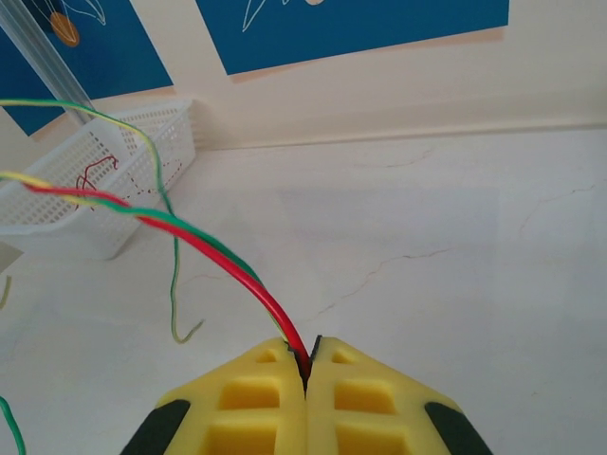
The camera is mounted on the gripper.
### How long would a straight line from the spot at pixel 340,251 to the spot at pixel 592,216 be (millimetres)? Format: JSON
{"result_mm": 250}

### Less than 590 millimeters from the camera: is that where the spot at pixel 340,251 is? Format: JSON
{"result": true}

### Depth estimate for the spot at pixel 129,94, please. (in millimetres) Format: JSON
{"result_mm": 738}

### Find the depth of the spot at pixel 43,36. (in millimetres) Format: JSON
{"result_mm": 708}

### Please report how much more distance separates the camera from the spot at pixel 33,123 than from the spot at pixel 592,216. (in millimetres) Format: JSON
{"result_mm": 374}

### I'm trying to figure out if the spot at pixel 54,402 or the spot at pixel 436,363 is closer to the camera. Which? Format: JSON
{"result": "spot at pixel 436,363"}

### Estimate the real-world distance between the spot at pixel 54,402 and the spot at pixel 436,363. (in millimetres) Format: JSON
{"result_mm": 386}

